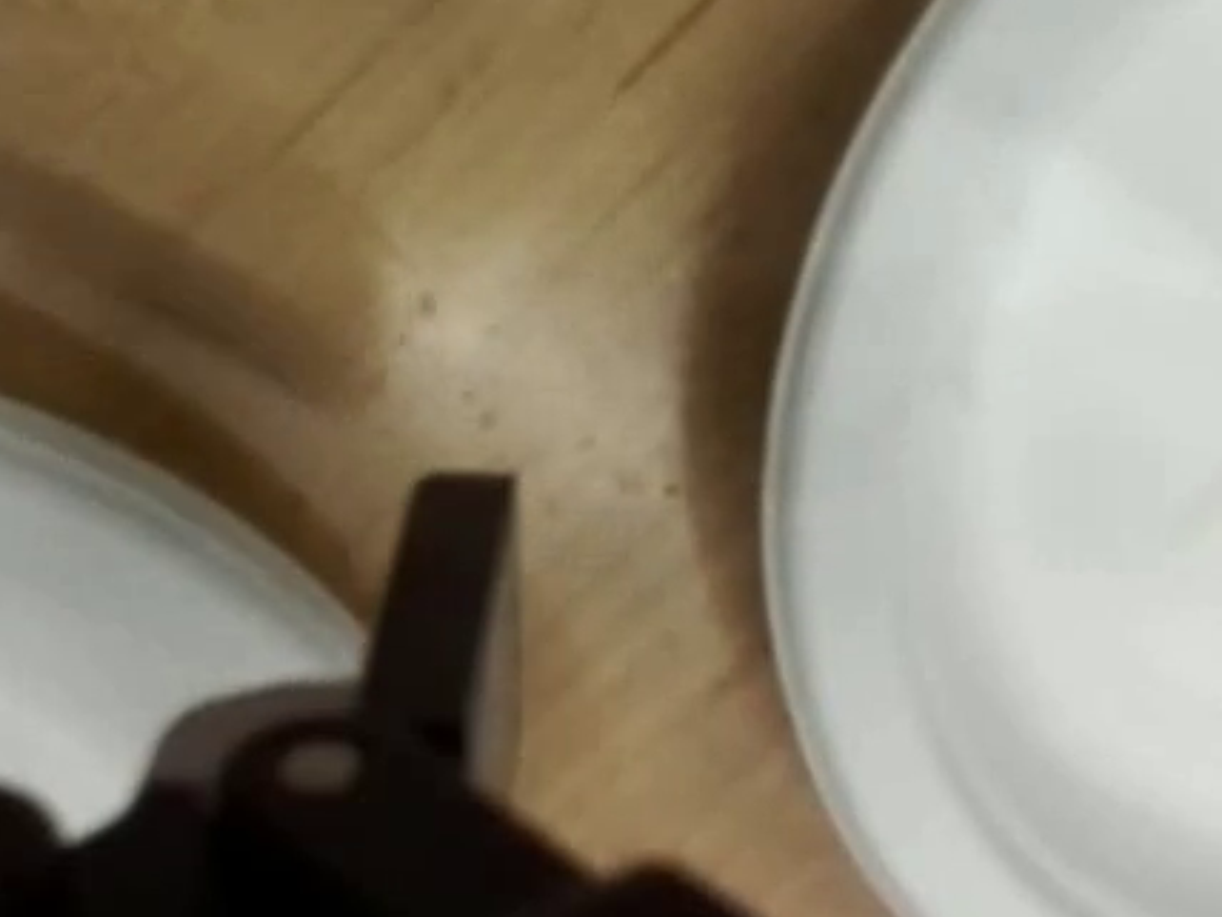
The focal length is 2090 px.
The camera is 0.171 m above the table.
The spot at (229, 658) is 0.019 m above the table.
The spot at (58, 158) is 0.000 m above the table.
